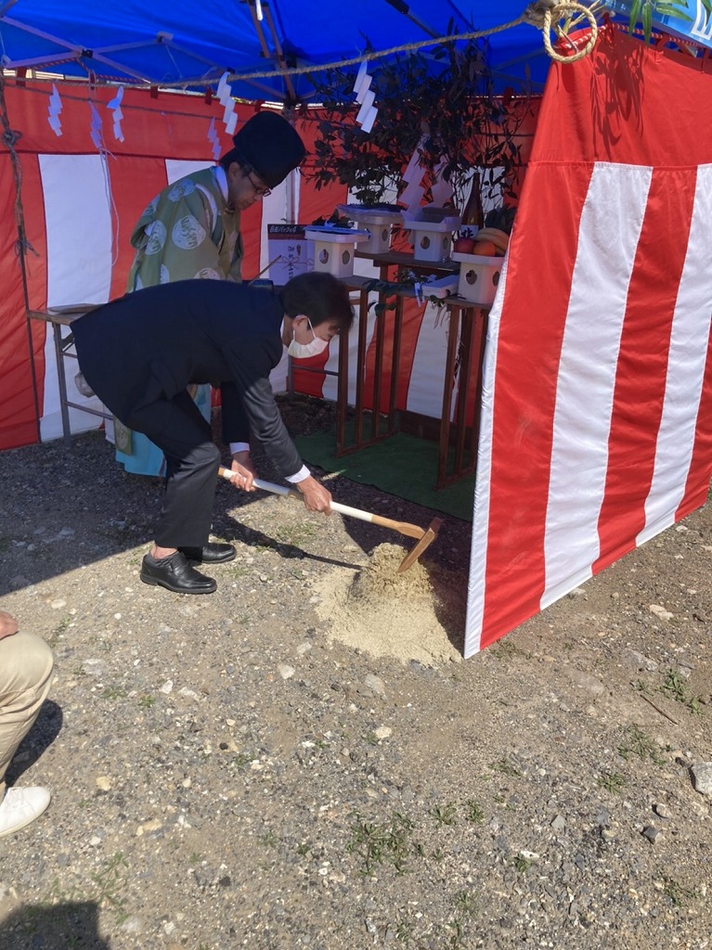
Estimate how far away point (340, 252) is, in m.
4.109
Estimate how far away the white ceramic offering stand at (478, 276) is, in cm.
361.5
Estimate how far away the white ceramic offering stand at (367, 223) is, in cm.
422.3
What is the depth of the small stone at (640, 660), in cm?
277.5
